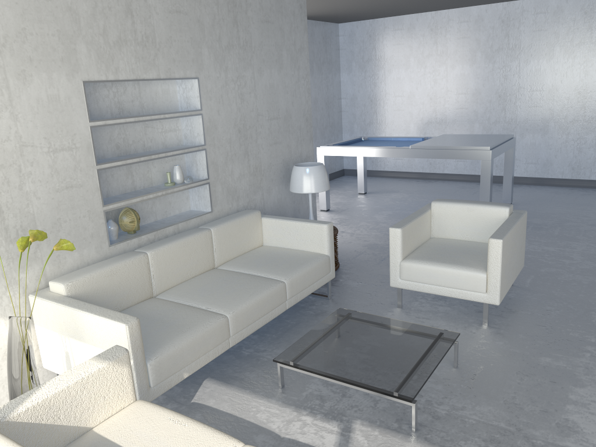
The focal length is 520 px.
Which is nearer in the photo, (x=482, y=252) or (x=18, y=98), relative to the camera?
(x=18, y=98)

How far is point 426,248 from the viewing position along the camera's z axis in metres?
3.75

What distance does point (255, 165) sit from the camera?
430 cm

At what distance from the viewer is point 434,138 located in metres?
6.30

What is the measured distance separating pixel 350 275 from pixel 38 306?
2.46 metres

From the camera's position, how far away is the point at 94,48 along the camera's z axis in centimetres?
296

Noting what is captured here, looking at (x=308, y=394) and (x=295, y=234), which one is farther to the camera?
(x=295, y=234)

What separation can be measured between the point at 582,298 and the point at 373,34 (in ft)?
18.8

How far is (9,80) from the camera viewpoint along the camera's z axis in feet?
8.48

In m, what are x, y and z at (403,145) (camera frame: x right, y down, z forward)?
(1.30, -0.96, 6.34)

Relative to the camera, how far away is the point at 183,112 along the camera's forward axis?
3.57 meters

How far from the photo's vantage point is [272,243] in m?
4.07

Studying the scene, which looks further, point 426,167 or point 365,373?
point 426,167

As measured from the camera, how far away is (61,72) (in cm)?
281

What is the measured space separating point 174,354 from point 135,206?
4.52ft

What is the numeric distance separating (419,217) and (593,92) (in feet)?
14.6

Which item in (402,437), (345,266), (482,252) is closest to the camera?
(402,437)

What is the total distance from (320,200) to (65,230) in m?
4.01

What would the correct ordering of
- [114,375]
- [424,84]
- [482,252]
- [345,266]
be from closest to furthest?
[114,375] → [482,252] → [345,266] → [424,84]

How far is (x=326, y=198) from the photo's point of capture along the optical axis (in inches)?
257

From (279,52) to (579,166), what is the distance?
15.7 ft

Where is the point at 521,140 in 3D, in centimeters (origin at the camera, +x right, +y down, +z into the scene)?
(317, -118, 733)

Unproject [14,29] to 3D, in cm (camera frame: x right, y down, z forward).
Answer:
(-142, -97, 258)
